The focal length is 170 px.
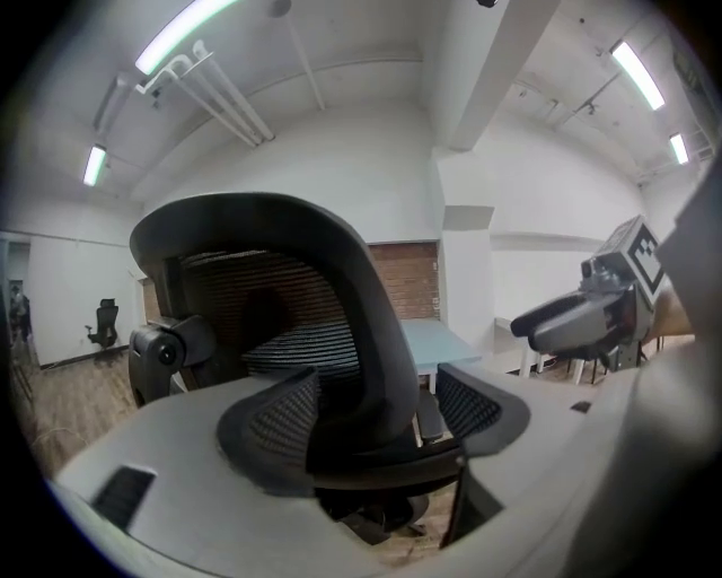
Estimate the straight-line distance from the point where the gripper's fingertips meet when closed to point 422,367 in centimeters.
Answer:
64.8

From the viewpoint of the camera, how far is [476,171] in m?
0.98

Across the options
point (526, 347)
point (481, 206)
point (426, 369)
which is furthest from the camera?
point (481, 206)

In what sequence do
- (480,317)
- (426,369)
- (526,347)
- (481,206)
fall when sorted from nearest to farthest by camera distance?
1. (426,369)
2. (526,347)
3. (481,206)
4. (480,317)

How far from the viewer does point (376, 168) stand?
1.23 metres

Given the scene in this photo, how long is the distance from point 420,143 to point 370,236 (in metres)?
0.97

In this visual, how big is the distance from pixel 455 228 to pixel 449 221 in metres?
0.08

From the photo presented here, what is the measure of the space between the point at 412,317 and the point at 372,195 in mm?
1029

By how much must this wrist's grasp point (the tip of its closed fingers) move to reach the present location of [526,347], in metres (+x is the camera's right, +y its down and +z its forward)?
(0.952, 0.309, 0.697)

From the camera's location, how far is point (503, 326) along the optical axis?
3.502 feet

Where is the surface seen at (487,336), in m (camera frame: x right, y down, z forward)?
(0.915, 0.379, 1.158)

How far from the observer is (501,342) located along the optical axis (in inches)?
48.05

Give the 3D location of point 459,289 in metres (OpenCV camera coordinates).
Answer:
(0.652, 0.007, 1.169)

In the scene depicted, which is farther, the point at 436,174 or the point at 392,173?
the point at 392,173

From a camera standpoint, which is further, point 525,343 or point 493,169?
point 493,169

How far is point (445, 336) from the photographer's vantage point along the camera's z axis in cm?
90.8

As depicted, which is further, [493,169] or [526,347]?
[493,169]

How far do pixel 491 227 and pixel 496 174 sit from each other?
1.805 ft

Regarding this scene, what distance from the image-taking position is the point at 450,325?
1181 millimetres

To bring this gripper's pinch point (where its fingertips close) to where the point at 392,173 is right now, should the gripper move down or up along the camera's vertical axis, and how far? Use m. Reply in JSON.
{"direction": "up", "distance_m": 0.987}

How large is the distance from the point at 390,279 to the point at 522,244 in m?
1.26

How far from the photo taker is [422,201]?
1.22 metres

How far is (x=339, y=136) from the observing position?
1.24 m

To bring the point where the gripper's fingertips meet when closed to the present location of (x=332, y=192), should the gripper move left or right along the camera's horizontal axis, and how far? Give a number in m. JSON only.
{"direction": "left", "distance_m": 0.320}

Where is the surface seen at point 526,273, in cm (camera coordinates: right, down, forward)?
(140.0, -13.4, 122.2)

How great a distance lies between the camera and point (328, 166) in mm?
1255

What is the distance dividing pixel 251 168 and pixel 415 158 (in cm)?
159.6
